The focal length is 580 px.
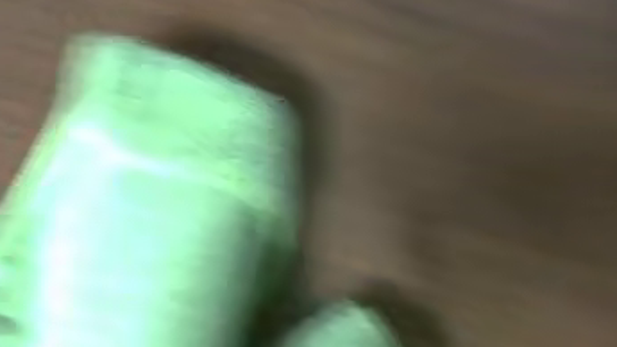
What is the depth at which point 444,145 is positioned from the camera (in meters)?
0.200

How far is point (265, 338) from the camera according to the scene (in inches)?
7.56

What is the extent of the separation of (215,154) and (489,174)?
0.302ft

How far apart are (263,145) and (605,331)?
0.414 feet

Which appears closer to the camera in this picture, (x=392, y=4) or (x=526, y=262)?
(x=526, y=262)

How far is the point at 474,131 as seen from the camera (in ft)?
0.657

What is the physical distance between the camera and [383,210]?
19.8 centimetres

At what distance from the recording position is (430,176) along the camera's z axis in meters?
0.199

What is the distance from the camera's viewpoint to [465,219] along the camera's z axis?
19.4cm

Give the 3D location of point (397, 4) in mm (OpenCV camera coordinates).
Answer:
(33, -61, 213)

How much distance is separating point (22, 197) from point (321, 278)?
11.1 cm

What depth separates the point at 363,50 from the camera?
0.211 m

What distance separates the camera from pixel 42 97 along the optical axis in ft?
0.720

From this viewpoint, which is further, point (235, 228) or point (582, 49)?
point (582, 49)

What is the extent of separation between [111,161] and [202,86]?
0.036 metres

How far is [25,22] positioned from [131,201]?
0.323 feet

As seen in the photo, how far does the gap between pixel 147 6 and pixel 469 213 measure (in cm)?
14.0

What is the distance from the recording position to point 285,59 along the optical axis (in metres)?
0.213

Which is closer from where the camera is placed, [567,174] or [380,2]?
[567,174]

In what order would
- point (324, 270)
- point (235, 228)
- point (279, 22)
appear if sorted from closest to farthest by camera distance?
point (235, 228) → point (324, 270) → point (279, 22)

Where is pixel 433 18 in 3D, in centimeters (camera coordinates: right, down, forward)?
(4.5, -5.5, 21.0)

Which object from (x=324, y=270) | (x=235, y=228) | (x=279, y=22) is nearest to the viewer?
(x=235, y=228)

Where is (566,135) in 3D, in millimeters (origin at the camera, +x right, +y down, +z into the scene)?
(89, -13, 197)
